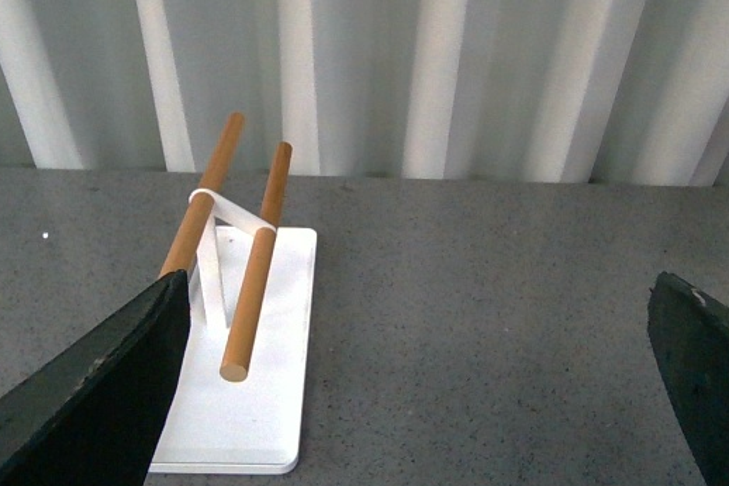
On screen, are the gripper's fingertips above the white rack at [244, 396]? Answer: yes
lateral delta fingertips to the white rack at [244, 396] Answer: 9.5 cm left
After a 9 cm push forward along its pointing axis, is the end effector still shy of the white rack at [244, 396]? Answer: yes
